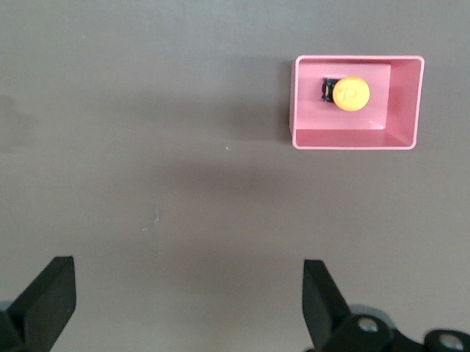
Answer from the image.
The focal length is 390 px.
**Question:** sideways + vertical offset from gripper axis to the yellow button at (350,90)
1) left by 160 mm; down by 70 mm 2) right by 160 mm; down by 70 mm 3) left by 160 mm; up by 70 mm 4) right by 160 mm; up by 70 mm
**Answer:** 4) right by 160 mm; up by 70 mm

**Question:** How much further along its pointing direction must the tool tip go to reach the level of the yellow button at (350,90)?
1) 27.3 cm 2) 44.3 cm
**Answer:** 1) 27.3 cm

